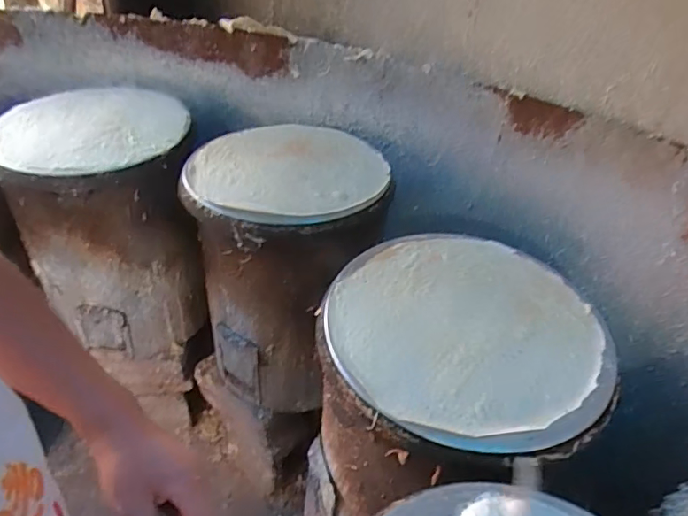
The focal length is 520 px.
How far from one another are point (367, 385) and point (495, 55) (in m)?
0.79

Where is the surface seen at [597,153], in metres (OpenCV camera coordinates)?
(0.454, -0.187, 0.945)

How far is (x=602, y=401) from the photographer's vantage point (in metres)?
0.62

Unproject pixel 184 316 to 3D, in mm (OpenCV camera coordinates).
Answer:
(-393, 144, 1287)

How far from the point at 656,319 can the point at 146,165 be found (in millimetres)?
1020

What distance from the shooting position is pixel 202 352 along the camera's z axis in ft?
4.50

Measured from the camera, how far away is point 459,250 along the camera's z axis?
822mm

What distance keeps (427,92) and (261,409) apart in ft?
2.54

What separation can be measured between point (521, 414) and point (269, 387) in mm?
658

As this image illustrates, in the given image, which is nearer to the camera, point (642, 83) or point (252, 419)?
point (642, 83)

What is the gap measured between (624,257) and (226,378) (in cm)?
87.3

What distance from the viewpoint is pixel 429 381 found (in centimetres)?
62.7

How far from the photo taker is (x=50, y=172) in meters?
0.98

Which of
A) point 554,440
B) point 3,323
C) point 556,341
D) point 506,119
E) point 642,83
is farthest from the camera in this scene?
point 506,119

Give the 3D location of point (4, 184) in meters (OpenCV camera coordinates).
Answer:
(-0.670, -0.145, 1.032)

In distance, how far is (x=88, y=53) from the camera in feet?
4.67

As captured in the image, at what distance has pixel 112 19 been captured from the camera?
1404 millimetres

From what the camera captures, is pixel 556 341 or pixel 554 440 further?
pixel 556 341

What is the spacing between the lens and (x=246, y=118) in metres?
1.37

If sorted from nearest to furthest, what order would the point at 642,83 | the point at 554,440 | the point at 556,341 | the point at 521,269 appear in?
the point at 554,440, the point at 556,341, the point at 521,269, the point at 642,83

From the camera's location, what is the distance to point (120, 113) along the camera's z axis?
3.810ft

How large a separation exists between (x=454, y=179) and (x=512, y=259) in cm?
39.2
